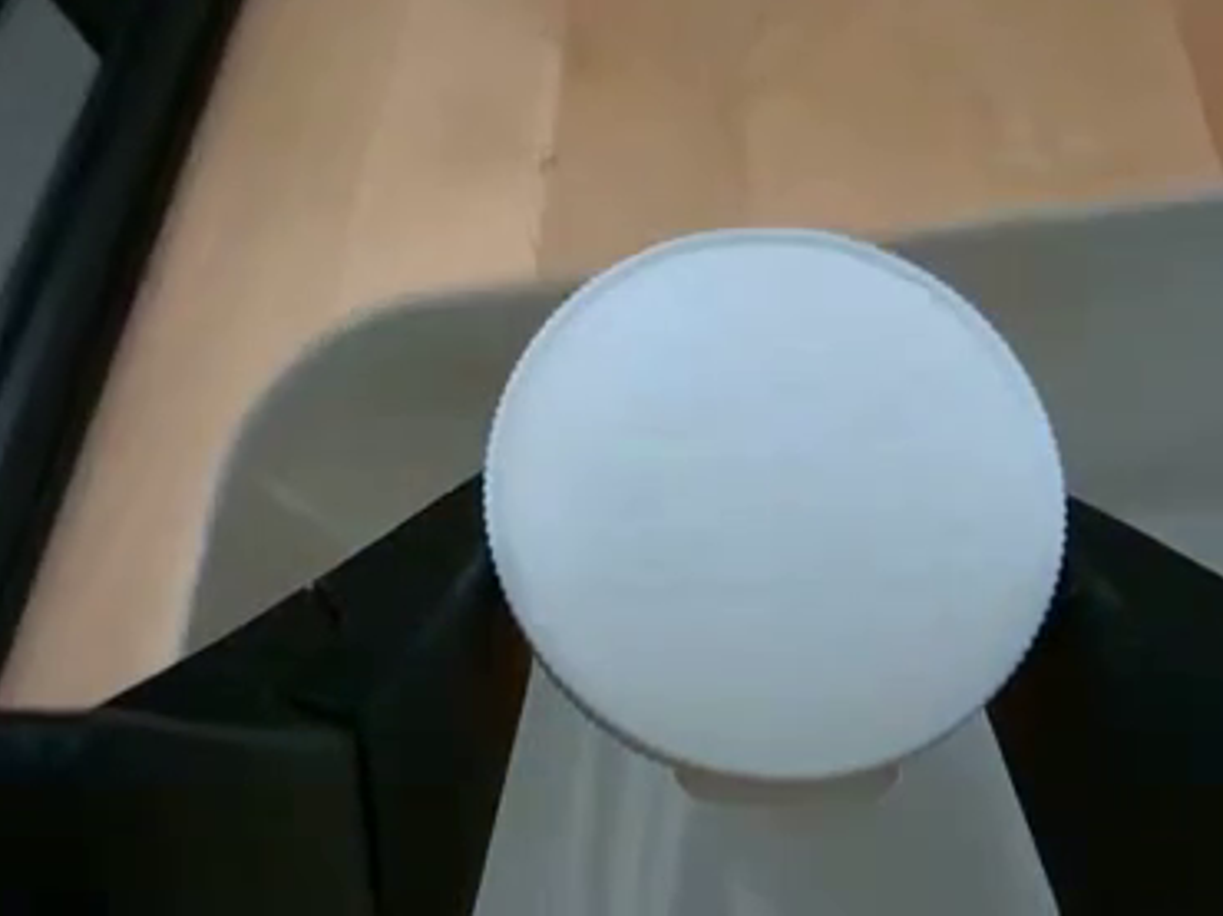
the white cap grasp width: 1.7 inches
sensor-to-white cap distance: 3.2 inches
